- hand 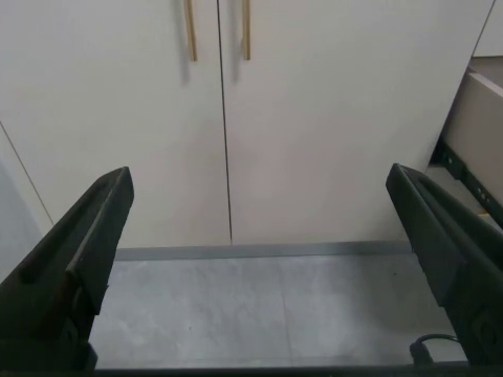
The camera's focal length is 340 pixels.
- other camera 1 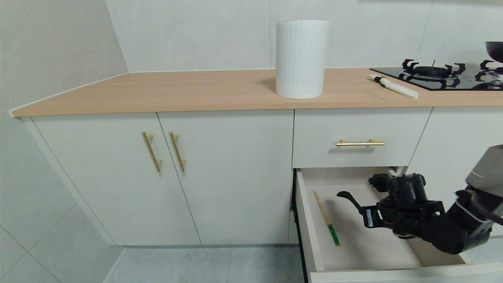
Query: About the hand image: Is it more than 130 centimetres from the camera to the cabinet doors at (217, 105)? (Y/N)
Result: N
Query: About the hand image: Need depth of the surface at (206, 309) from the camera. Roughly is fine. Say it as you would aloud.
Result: eighty-one centimetres
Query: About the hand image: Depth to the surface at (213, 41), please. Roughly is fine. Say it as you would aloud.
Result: forty-nine centimetres
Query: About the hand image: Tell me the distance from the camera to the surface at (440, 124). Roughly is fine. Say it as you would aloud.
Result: sixty-one centimetres
